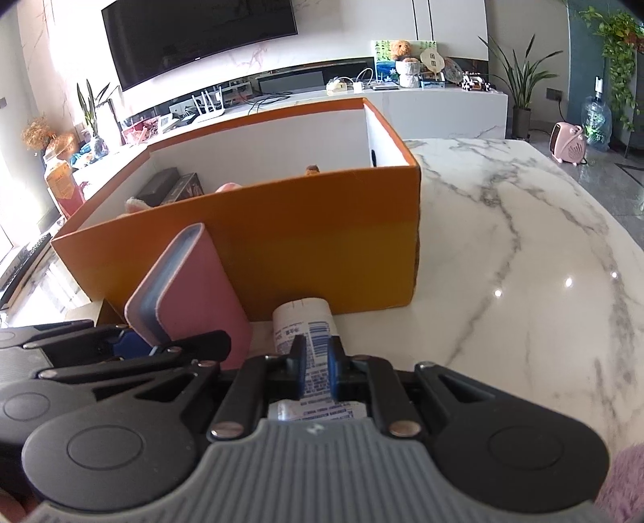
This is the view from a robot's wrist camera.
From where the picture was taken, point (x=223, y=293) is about 7.7 inches away.
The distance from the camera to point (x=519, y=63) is 49.6 inches.
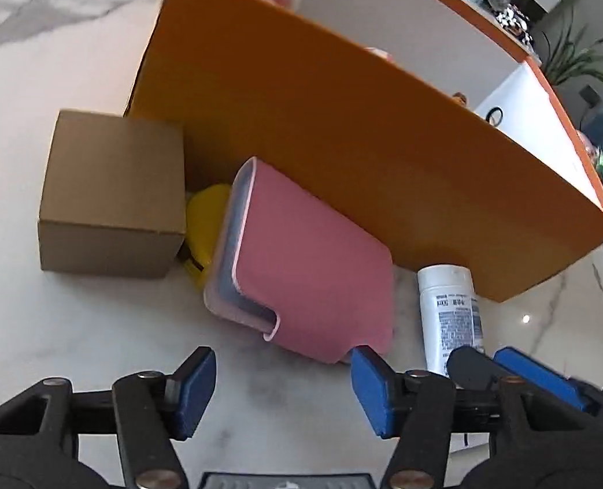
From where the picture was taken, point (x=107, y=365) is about 6.2 inches away.
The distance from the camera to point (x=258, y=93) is 6.2 inches.
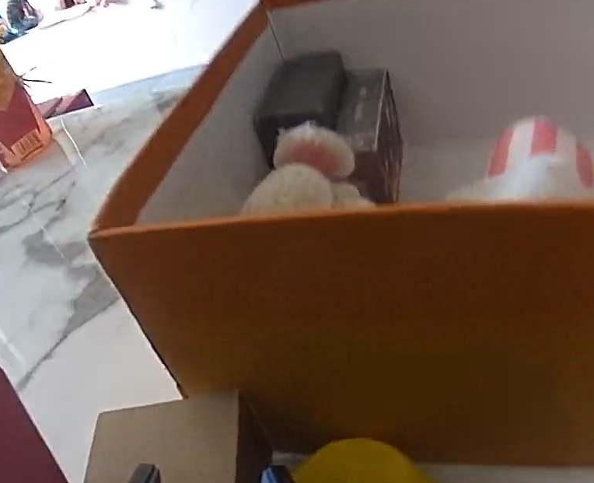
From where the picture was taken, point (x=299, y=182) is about 8.1 inches away.
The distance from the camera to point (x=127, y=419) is 7.8 inches.
